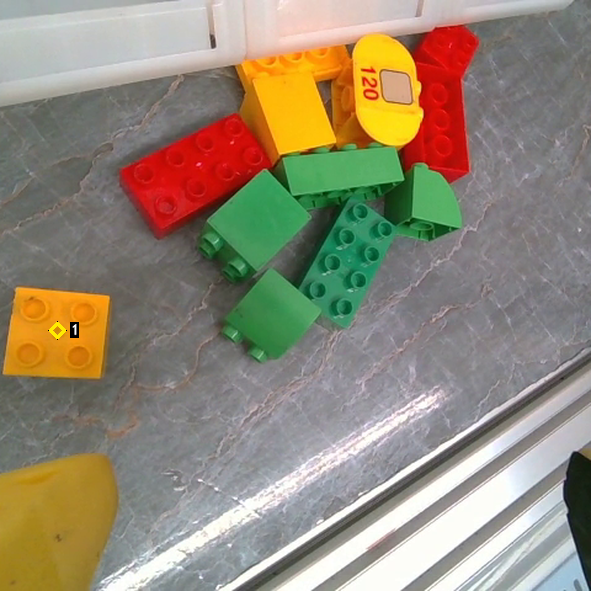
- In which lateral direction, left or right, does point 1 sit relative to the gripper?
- left
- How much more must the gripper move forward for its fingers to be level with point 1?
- 8.2cm
